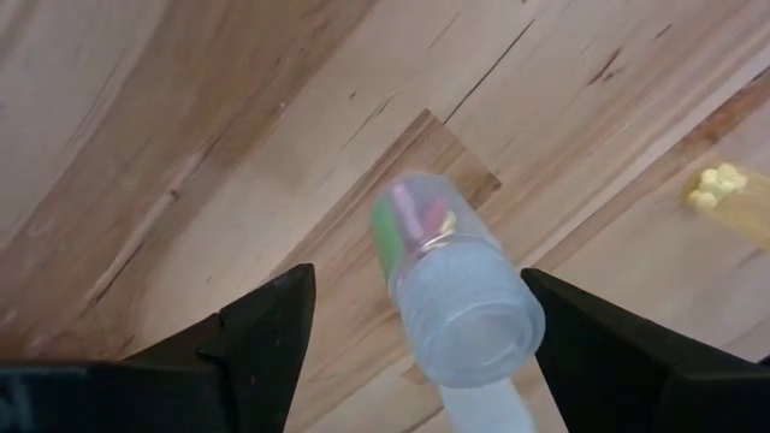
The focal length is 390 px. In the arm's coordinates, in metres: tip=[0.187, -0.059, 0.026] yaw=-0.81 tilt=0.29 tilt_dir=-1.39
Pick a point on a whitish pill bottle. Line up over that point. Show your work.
Whitish pill bottle: pixel (463, 289)
Spot straight below the gripper: (423, 287)
Gap right in the picture: about 0.000 m
Gap up in the picture: about 0.018 m
Picture right, in the arm's axes = (cos(yaw), sin(yaw)) = (cos(-0.81), sin(-0.81)) = (0.689, -0.724)
Picture up, in the arm's axes = (-sin(yaw), cos(yaw)) = (0.724, 0.689)
Move = gap right * picture right + gap up * picture up = 0.000 * (0.689, -0.724) + 0.018 * (0.724, 0.689) = (0.013, 0.012) m
New position = tip + move = (0.187, -0.059) + (0.013, 0.012) = (0.200, -0.047) m
Length of the move = sqrt(0.013^2 + 0.012^2) = 0.018 m
Lined up before the move (within 0.02 m)? 0.018 < 0.02, so yes
